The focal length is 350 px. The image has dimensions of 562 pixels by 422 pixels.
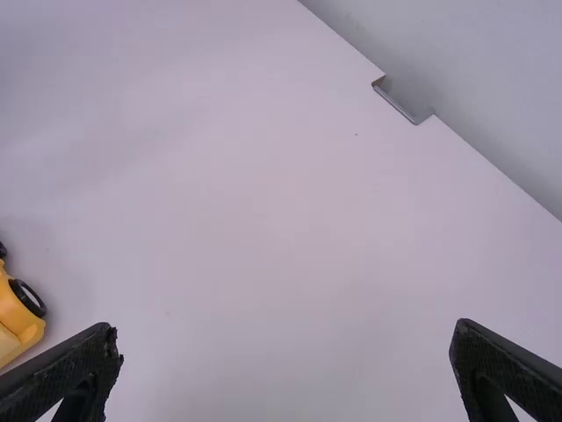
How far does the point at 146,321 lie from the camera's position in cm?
21.2

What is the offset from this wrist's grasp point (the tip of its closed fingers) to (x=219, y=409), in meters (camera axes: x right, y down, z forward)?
(-0.036, 0.077, 0.102)

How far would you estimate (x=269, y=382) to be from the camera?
0.679 feet

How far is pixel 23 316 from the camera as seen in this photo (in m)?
0.187

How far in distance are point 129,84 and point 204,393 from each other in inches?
10.02

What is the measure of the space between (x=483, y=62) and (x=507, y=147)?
83mm

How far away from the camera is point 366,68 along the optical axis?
14.39 inches

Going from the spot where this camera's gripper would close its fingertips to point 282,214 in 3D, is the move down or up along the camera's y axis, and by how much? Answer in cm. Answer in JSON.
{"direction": "up", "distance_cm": 3.5}

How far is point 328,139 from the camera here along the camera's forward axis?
1.007ft

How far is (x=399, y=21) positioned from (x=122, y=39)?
0.903ft

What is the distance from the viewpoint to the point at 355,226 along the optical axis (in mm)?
269

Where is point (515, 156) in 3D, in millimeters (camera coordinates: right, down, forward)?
(226, -57, 329)

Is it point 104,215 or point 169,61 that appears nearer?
point 104,215

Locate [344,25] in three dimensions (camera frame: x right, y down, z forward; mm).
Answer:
(73, -221, 398)

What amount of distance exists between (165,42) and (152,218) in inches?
7.52

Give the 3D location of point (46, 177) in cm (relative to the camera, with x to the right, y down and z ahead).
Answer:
(-17.0, -2.7, 24.6)

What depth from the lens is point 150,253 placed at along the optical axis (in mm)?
232

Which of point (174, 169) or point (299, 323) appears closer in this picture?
point (299, 323)

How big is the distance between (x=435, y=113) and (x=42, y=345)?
38.9 centimetres

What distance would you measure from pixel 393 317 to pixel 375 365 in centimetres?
3.5

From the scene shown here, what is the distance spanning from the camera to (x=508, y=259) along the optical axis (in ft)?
0.912

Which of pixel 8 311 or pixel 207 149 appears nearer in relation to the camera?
pixel 8 311

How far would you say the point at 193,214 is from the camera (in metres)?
0.251

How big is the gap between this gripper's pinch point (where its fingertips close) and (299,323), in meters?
0.137

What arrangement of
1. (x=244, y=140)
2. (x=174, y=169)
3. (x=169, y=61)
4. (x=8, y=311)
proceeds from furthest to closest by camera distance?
(x=169, y=61) → (x=244, y=140) → (x=174, y=169) → (x=8, y=311)

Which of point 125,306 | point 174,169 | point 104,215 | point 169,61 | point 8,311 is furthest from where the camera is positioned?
point 169,61

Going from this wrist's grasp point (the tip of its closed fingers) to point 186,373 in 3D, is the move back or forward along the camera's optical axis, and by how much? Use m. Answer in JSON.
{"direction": "forward", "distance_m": 0.107}
